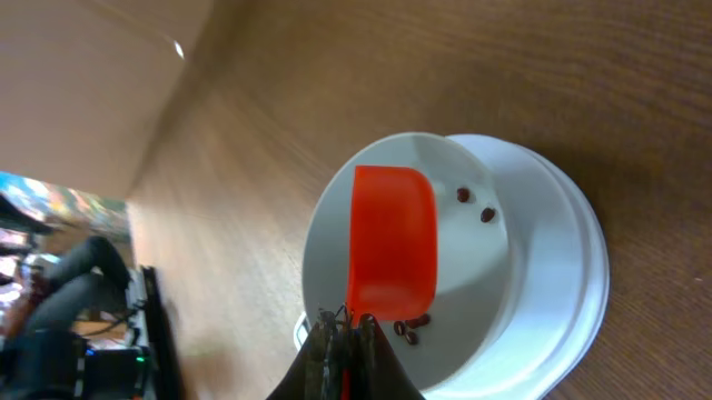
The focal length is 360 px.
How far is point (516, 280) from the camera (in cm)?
15.0
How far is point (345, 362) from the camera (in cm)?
7.4
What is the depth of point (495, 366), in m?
0.168
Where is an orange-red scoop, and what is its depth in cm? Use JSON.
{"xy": [394, 218], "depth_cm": 10.9}
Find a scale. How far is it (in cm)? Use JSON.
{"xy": [505, 362], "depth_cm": 16.6}
